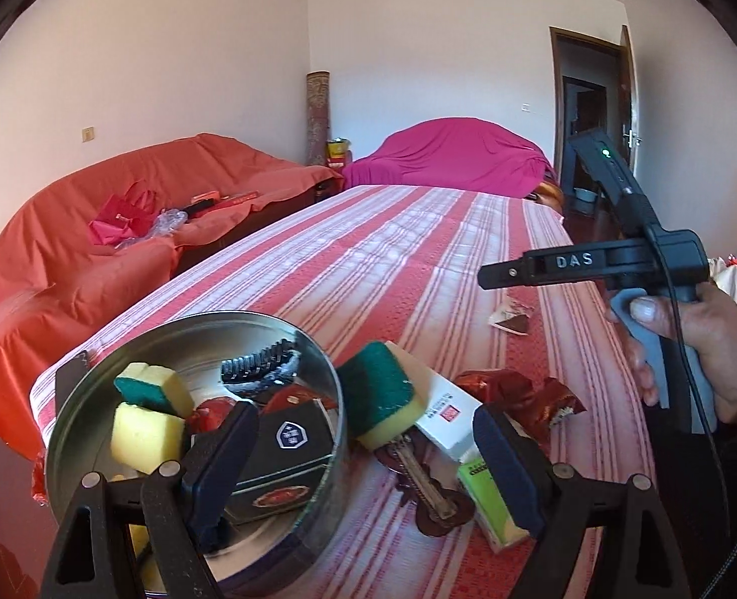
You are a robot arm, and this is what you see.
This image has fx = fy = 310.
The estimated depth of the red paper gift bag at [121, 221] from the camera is 3 feet.
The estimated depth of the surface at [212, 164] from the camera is 5 feet.
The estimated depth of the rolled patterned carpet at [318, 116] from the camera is 10 feet.
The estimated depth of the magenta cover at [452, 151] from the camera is 7 feet.
